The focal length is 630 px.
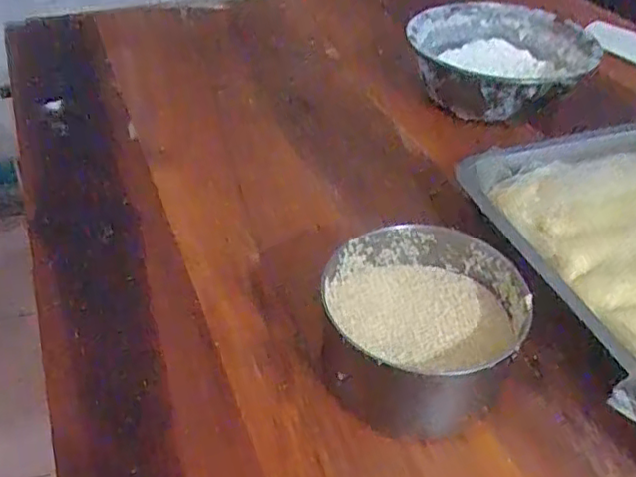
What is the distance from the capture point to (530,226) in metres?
0.54

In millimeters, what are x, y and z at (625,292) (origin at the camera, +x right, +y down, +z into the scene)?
(234, 41, 482)

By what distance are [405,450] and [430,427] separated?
23 millimetres

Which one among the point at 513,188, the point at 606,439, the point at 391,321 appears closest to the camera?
the point at 606,439

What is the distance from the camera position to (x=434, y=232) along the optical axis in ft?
1.59

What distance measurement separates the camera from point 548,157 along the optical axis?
1.942ft

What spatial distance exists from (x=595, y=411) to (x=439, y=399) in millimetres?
96

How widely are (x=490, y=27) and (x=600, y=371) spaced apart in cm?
57.1

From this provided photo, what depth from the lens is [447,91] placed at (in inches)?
27.72

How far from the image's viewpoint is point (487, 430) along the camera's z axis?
0.41 metres

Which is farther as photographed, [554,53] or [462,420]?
[554,53]

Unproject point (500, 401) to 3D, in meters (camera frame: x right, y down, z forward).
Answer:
(0.118, 0.105, 0.409)

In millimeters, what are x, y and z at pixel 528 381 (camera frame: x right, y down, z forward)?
(134, 91, 404)

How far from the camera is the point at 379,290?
47.6 cm

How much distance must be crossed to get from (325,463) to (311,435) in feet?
0.07

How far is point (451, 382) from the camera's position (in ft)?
1.35

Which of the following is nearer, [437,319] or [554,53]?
[437,319]

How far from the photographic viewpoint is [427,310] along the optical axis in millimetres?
459

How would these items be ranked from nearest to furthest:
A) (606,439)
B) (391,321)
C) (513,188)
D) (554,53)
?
(606,439) < (391,321) < (513,188) < (554,53)

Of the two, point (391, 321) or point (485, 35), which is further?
point (485, 35)

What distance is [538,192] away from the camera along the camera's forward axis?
1.850ft

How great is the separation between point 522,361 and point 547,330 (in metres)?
0.03

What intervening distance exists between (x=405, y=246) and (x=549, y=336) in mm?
132
